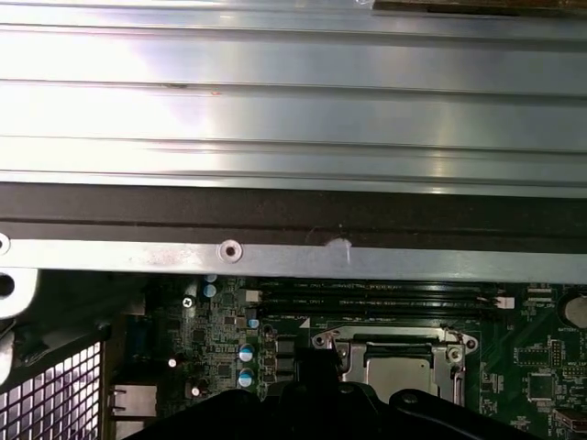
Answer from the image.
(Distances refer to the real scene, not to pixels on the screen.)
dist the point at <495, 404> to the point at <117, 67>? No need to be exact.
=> 33 cm
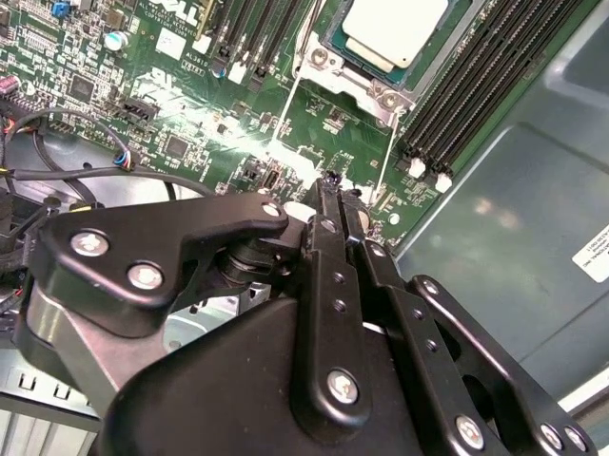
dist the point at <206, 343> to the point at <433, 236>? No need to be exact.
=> 20 cm
